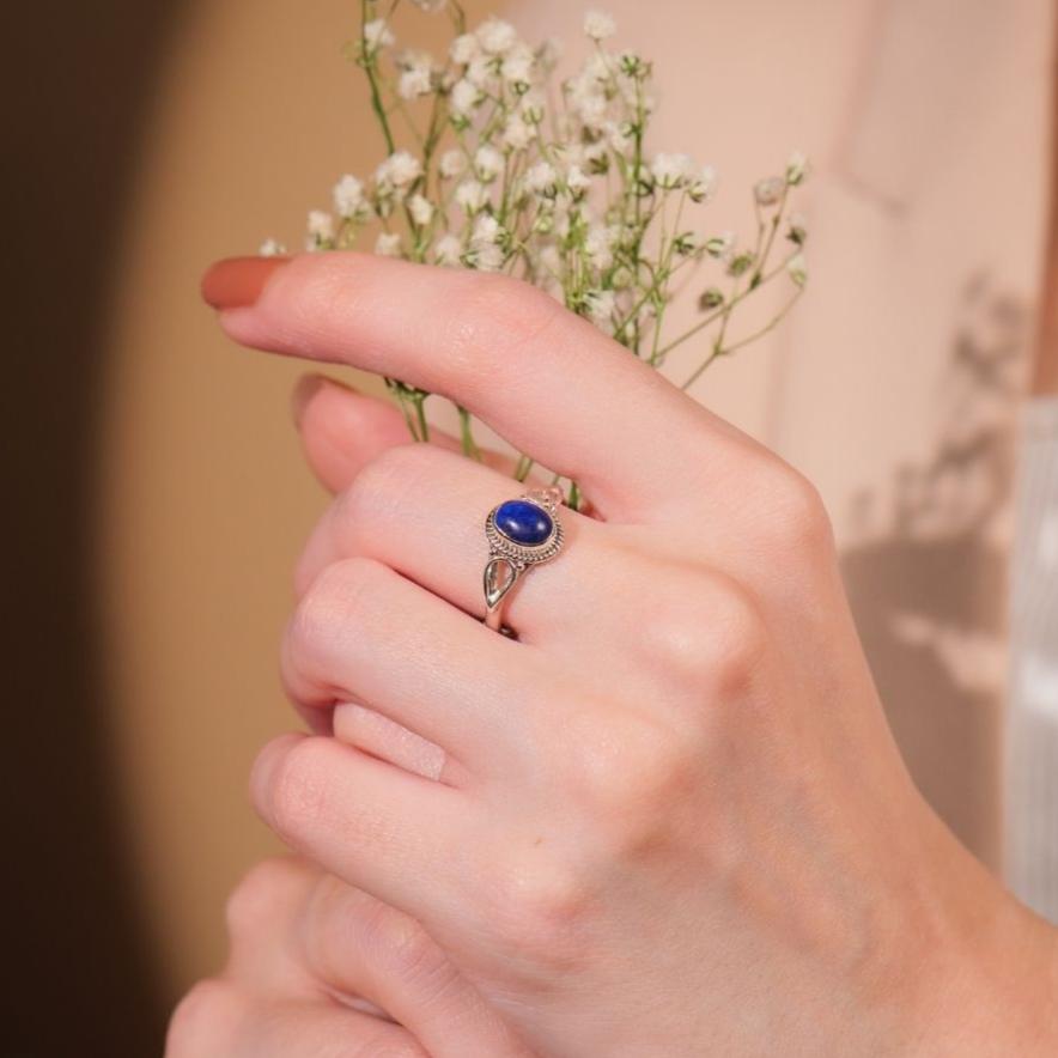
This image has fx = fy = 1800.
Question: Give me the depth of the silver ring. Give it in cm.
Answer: 21.9 cm.

